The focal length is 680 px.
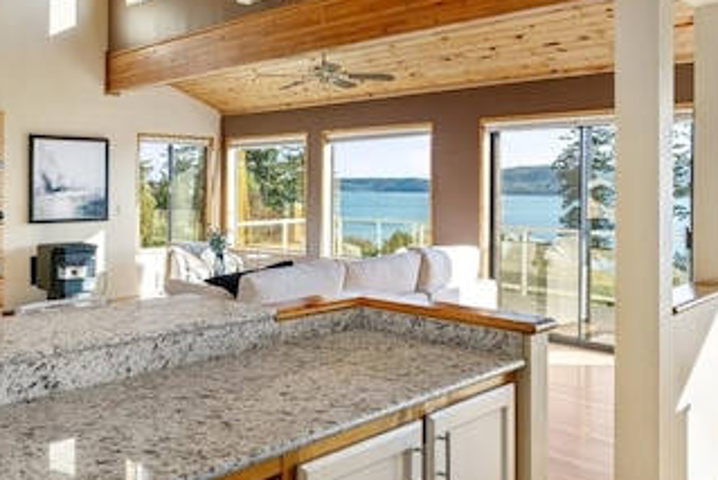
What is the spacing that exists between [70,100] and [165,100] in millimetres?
1385

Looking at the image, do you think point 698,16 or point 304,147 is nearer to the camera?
point 698,16

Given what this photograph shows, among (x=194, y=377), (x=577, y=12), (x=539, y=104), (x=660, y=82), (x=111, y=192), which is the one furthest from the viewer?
(x=111, y=192)

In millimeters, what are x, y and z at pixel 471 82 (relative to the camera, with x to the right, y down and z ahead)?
(1099, -1609, 7061)

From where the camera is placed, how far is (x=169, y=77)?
23.5 feet

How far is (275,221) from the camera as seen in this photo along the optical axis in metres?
9.14

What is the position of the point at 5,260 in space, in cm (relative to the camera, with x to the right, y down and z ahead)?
(-396, 24, 715)

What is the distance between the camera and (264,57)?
6141mm

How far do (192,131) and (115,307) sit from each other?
7272 millimetres

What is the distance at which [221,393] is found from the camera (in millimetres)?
1746

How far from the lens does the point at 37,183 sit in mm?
7350

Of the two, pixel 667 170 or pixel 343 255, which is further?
pixel 343 255

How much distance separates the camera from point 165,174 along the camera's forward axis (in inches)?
350

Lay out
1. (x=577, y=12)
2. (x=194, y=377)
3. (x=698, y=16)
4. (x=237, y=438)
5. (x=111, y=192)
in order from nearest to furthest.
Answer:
1. (x=237, y=438)
2. (x=194, y=377)
3. (x=698, y=16)
4. (x=577, y=12)
5. (x=111, y=192)

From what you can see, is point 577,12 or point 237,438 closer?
point 237,438

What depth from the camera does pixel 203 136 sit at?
922 centimetres

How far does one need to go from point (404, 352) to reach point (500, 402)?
316 mm

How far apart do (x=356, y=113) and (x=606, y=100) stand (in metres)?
2.84

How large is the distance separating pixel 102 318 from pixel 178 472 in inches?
33.2

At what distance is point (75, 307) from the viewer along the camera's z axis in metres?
2.29

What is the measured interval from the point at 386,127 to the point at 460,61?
1.43 m

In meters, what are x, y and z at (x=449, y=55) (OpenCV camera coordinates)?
(0.83, -1.77, 6.58)

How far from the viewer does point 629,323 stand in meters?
3.25
